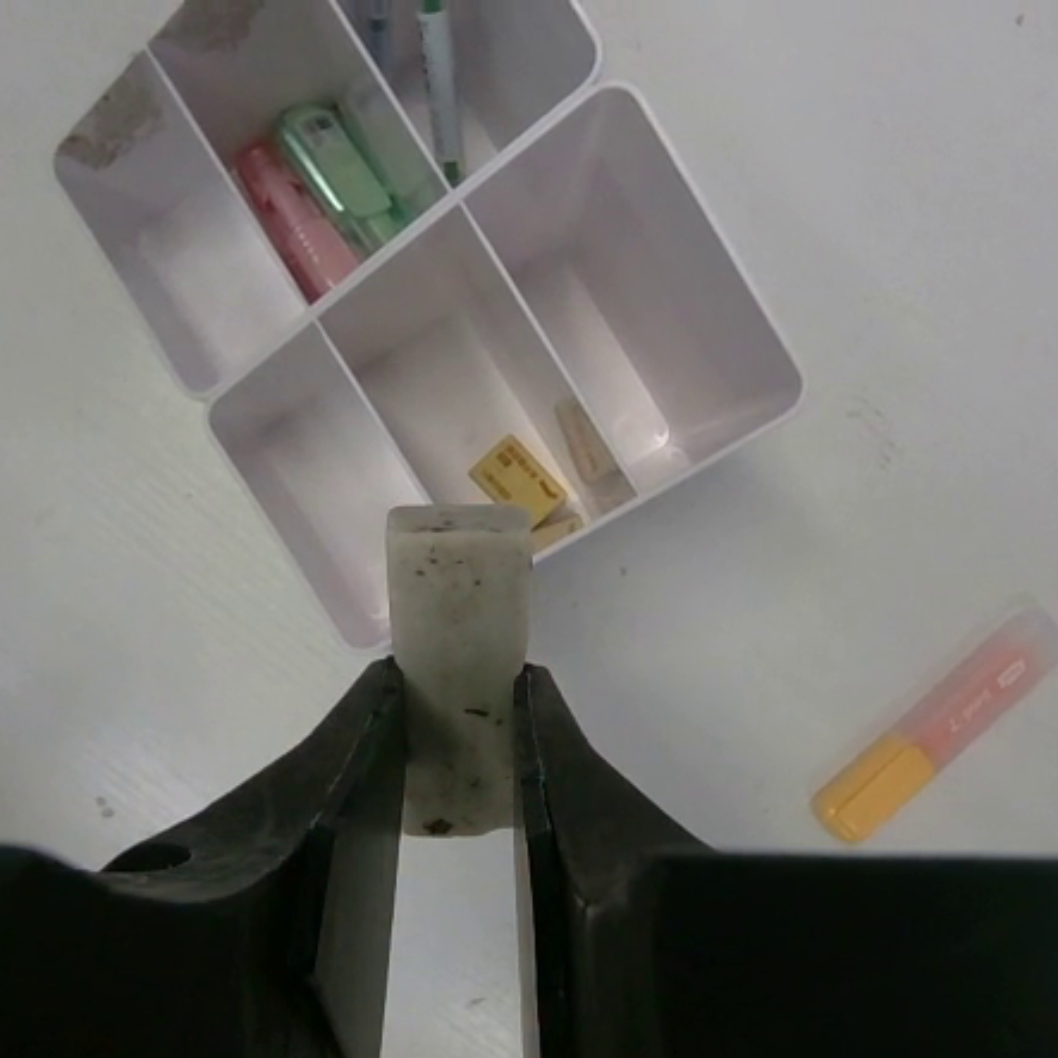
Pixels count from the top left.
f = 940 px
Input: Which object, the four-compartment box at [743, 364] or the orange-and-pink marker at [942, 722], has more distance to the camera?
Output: orange-and-pink marker
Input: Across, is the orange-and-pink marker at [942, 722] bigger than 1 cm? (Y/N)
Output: Y
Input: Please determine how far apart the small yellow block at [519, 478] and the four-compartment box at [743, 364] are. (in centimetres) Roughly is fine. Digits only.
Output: 11
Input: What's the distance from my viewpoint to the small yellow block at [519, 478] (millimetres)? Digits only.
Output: 350
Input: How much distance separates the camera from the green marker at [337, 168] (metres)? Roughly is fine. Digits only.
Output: 0.34
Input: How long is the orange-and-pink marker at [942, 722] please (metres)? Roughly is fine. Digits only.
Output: 0.12
